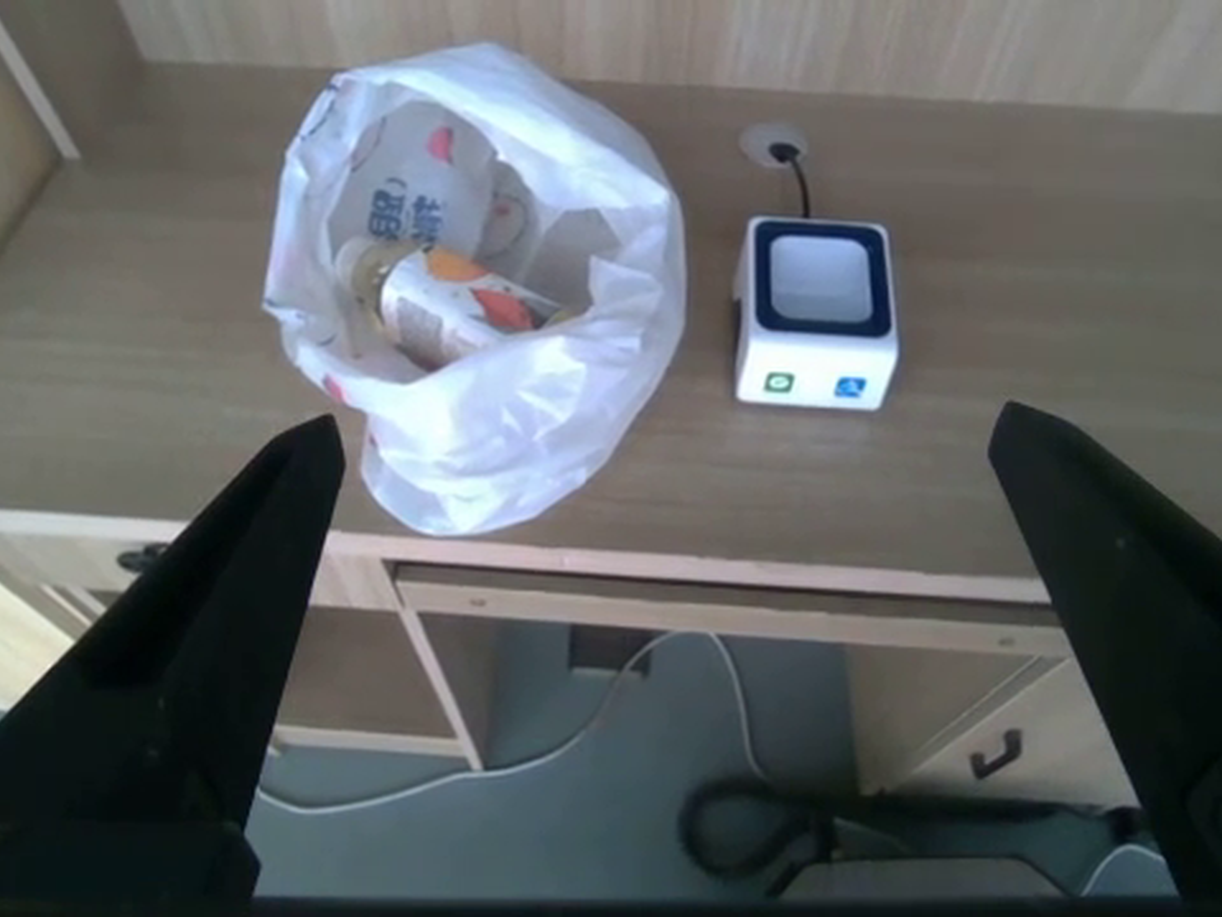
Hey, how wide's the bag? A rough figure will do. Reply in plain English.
Edge to edge, the bag spans 25 centimeters.
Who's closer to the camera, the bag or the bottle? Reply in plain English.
Of the bag and the bottle, the one in front from the camera's view is the bottle.
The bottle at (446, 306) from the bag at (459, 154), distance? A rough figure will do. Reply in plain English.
The direct distance between the bottle at (446, 306) and the bag at (459, 154) works out to 15 centimeters.
